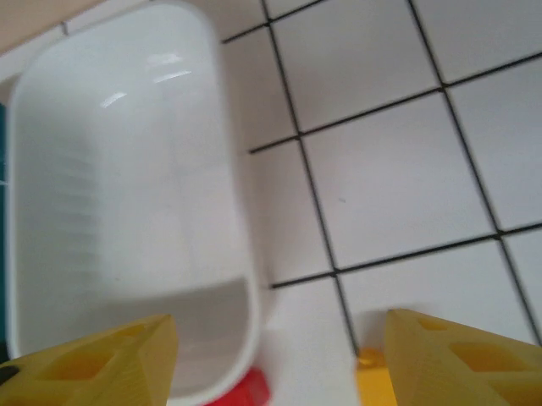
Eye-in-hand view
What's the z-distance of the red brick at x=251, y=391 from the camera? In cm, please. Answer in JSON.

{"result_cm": 20.0}

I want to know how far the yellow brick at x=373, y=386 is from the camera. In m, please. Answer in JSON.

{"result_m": 0.176}

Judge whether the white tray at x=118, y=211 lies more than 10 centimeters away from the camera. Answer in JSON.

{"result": true}

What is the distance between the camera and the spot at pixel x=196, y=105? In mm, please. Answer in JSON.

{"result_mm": 266}

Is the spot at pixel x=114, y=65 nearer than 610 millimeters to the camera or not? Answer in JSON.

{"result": true}

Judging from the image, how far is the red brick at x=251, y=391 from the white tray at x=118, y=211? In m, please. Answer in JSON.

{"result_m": 0.172}

